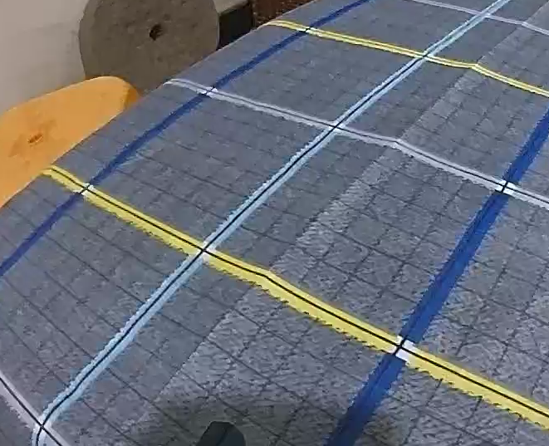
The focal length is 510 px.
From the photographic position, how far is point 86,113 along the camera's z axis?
70.8cm

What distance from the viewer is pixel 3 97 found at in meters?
1.27

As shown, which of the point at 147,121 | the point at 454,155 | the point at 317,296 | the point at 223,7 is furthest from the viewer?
the point at 223,7

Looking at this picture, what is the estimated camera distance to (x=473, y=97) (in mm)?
302

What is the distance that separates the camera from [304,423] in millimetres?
172

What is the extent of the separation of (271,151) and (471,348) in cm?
15.9

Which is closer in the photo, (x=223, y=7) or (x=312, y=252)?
(x=312, y=252)

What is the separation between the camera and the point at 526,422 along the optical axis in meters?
0.15

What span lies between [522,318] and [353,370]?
0.07 m

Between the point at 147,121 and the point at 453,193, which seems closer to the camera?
the point at 453,193

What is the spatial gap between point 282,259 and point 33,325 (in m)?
0.13

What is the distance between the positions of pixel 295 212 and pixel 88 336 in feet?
0.37

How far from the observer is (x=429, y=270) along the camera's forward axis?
21.0cm

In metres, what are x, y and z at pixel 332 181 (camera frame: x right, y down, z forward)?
(0.029, -0.021, 0.260)

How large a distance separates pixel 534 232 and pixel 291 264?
0.11 meters

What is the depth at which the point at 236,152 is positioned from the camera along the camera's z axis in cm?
29.2

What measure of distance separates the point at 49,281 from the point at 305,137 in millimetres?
161

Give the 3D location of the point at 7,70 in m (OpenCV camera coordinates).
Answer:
(-0.768, -0.437, 1.251)

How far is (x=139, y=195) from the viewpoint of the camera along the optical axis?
279 millimetres

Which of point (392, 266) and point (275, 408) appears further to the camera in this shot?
point (392, 266)

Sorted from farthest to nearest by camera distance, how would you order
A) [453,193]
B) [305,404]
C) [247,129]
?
1. [247,129]
2. [453,193]
3. [305,404]

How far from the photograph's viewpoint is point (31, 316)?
233 mm

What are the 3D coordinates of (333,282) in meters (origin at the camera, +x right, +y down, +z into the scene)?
(0.025, 0.025, 0.215)
